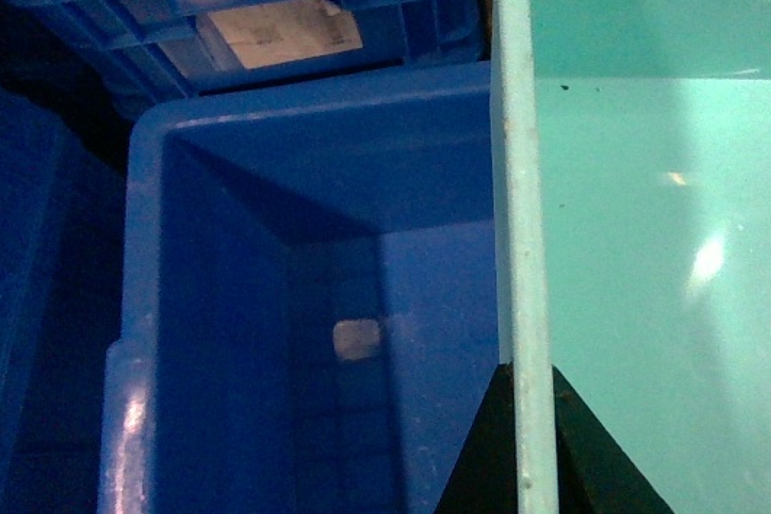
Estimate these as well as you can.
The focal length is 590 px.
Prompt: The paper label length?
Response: Roughly 10.1 centimetres

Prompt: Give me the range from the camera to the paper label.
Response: Roughly 43.4 centimetres

